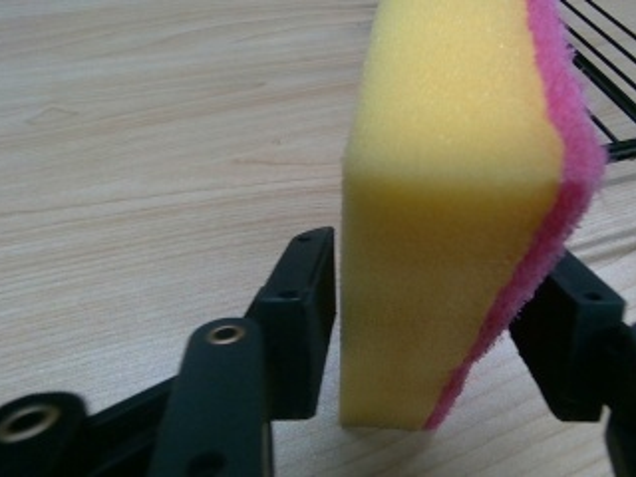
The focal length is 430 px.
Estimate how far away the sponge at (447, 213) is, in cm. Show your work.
True span ≈ 2.9 cm
Opposite edges: (345, 211), (577, 217)
Span in the image = √((577 - 345)² + (217 - 211)²) = 232 px
Distance = focal length × true span / span in the image = 430 × 2.9 / 232 = 5.4 cm
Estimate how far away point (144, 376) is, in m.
0.138
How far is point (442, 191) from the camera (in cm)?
5.2
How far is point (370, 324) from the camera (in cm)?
8.0
